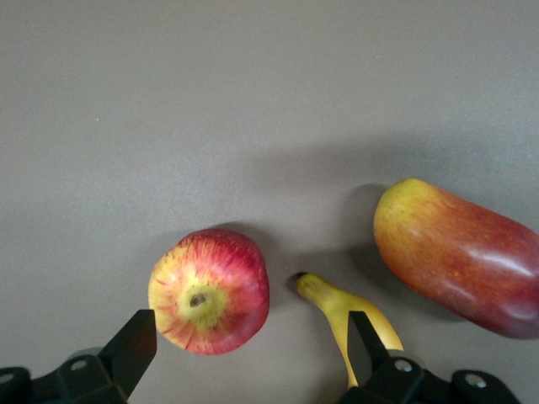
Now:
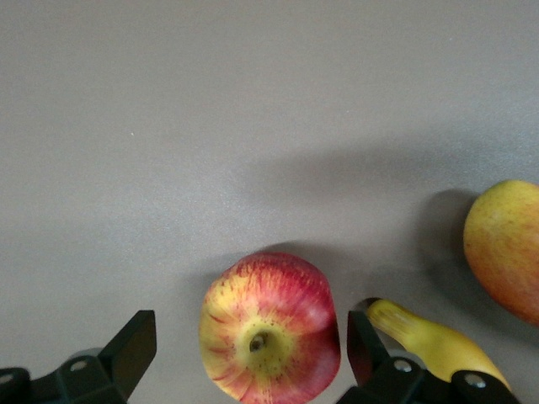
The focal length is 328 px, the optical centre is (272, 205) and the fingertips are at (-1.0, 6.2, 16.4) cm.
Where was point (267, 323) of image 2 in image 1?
[204, 283]
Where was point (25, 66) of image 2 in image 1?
out of view
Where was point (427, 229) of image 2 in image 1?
[349, 215]
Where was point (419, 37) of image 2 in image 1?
[352, 52]
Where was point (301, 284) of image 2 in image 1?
[230, 250]
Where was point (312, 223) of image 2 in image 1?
[255, 207]
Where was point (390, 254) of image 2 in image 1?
[318, 235]
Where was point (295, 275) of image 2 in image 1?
[225, 243]
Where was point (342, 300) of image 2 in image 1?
[277, 273]
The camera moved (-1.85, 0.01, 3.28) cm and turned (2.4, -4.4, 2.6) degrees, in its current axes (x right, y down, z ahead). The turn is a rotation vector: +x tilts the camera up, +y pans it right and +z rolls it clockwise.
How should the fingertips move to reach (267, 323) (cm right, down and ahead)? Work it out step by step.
Same point in image 1: (204, 283)
Lens distortion: small
Corrected for the turn = (204, 283) rotated by (-2.4, 4.4, -2.6) degrees = (233, 299)
Shift in x = 233 - 267 = -34 px
Pixels from centre = 233 - 272 = -39 px
Depth = (focal length × move right - pixels from centre × move ahead) / shift = (328 × (-1.85) - (-39) × 3.28) / (-34) = (-606.8 - (-127.92)) / (-34) = -478.88 / (-34) = 14.1 cm
Right of the camera = (x - centre x) × depth / focal length = (267 - 272) × 14.1 / 328 = -0.2 cm
Down from the camera = (y - centre y) × depth / focal length = (323 - 205) × 14.1 / 328 = 5.1 cm
From the fingertips = (right, down, depth) - fingertips = (-0.2, 5.1, 14.1) - (-1.0, 6.2, 16.4) = (0.8, -1.1, -2.3) cm
Between the fingers? maybe
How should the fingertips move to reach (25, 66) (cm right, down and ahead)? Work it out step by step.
Same point in image 1: out of view, so can't triangulate
Depth ≈ 22.0 cm
Right of the camera ≈ -16.7 cm
Down from the camera ≈ -9.4 cm
From the fingertips = (right, down, depth) - fingertips = (-16.7, -9.4, 22.0) - (-1.0, 6.2, 16.4) = (-15.7, -15.6, 5.6) cm
Between the fingers? no
